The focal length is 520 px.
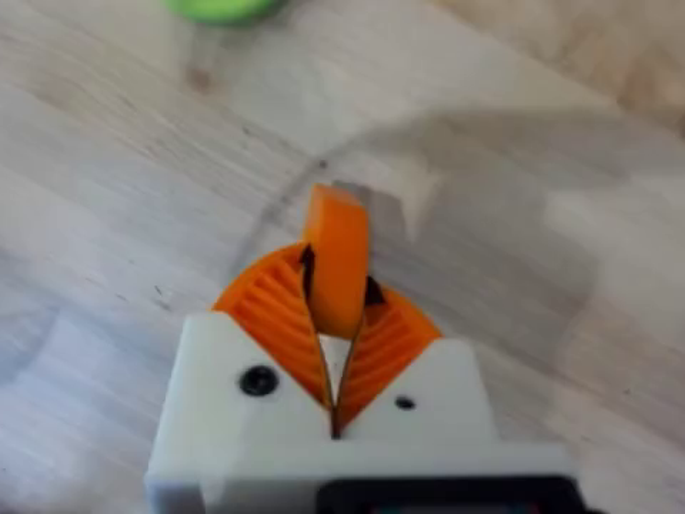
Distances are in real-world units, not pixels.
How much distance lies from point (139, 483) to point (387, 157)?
10.13 inches

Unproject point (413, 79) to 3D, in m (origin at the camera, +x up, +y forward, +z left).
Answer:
(0.091, 0.268, -0.036)

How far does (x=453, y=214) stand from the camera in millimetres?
281

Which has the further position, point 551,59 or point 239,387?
point 551,59

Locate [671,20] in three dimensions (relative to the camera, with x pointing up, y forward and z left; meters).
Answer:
(0.112, 0.251, -0.156)

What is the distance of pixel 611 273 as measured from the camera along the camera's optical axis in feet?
0.916

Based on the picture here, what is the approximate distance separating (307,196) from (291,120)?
4.1 centimetres

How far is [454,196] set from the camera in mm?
279

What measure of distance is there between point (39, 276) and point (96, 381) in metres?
0.074

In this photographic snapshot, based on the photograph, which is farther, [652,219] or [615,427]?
[615,427]

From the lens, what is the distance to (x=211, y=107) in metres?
0.282

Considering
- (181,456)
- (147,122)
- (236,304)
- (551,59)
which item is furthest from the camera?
(147,122)

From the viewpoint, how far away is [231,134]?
0.284 meters

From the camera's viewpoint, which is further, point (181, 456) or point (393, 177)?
point (393, 177)

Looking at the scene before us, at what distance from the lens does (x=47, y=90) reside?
289 mm

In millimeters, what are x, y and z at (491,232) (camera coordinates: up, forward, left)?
(13, 281, -79)

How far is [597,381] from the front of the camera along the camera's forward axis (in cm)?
29.1

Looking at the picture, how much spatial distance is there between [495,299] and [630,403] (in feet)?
0.307

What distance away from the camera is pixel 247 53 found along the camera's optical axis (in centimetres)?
27.4

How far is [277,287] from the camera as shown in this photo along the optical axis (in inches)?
6.84

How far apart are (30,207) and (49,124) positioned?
5.1cm

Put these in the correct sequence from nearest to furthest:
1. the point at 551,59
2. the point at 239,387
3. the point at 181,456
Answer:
the point at 181,456, the point at 239,387, the point at 551,59

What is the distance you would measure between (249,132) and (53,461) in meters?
0.251
